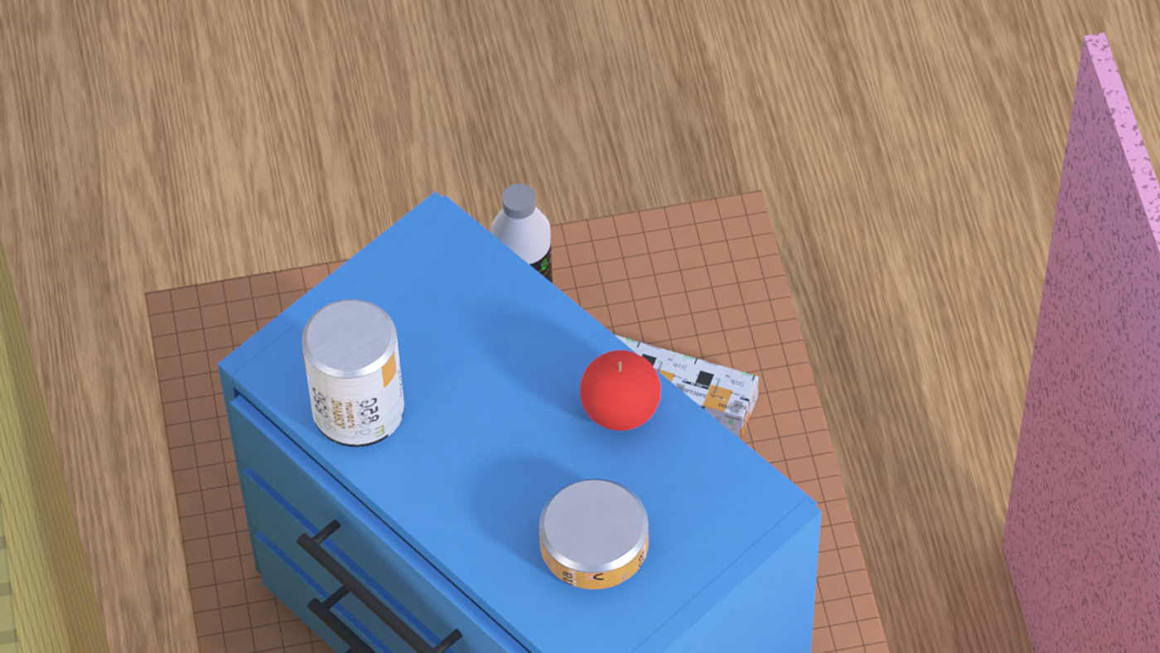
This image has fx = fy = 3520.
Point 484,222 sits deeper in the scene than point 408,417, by 1.50 meters.
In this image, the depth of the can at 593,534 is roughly 2.73 meters.
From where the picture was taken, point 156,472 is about 4.14 meters away.
